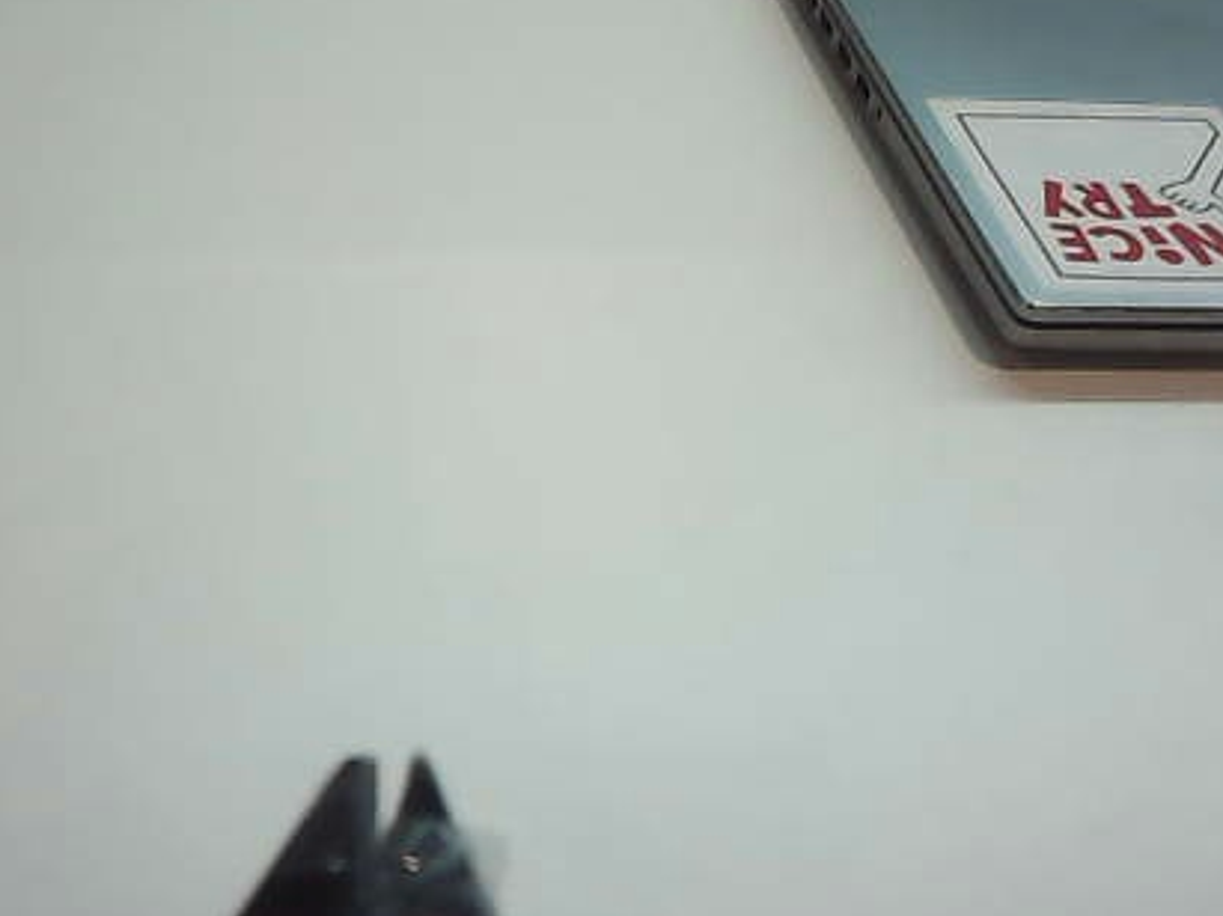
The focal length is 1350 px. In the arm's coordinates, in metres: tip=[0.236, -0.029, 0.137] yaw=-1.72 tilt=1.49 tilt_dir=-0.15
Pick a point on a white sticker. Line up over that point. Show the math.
White sticker: at (1147, 194)
Where the gripper would land: below the image
Gap right in the image ≈ 0.178 m
Gap up in the image ≈ 0.256 m
Image right, in the arm's axes = (cos(yaw), sin(yaw)) = (cos(-1.72), sin(-1.72)) = (-0.149, -0.989)
Image up, in the arm's axes = (-sin(yaw), cos(yaw)) = (0.989, -0.149)
Move = gap right × image right + gap up × image up = 0.178 × (-0.149, -0.989) + 0.256 × (0.989, -0.149) = (0.227, -0.214) m
New position = tip + move = (0.236, -0.029) + (0.227, -0.214) = (0.463, -0.243) m
Length of the move = √(0.227² + (-0.214)²) = 0.312 m
Lined up before moving (within 0.02 m)? 0.312 ≥ 0.02, so no
